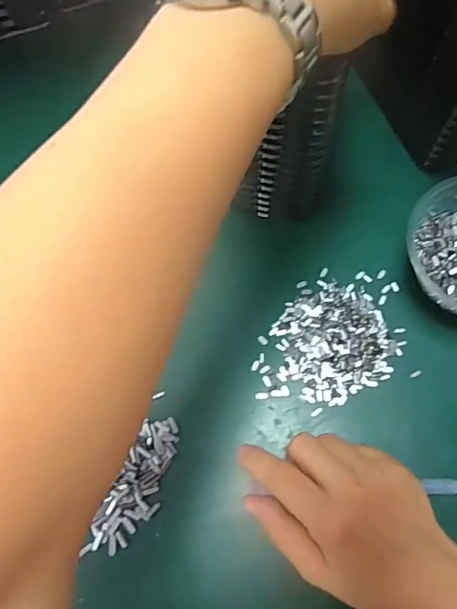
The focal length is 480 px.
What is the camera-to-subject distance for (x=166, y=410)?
349mm

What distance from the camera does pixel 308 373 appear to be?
0.347 meters

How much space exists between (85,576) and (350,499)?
175 mm

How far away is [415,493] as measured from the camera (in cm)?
28.6

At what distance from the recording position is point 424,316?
13.99 inches

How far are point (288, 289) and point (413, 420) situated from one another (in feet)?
0.443

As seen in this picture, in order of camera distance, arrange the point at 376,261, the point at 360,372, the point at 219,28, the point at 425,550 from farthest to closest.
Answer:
the point at 376,261 → the point at 360,372 → the point at 425,550 → the point at 219,28

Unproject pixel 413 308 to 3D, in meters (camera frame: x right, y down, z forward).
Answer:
(0.145, 0.004, 0.358)

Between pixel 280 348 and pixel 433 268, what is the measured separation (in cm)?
12.8

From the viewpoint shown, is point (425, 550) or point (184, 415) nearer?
point (425, 550)

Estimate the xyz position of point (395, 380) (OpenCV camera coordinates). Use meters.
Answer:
(0.125, 0.056, 0.341)

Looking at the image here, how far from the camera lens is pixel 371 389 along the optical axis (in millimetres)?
340

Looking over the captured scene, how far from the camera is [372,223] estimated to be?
1.287ft

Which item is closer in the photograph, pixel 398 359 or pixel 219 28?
pixel 219 28

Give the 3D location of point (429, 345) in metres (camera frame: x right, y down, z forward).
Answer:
(0.153, 0.032, 0.347)

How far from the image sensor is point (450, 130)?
0.355 m

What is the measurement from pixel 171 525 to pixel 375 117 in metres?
0.370

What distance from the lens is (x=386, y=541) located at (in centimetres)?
26.3

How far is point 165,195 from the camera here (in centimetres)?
14.7

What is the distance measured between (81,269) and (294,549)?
22.9cm

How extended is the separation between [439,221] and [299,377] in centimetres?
16.0

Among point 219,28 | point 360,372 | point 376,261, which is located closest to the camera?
point 219,28

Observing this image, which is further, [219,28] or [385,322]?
[385,322]
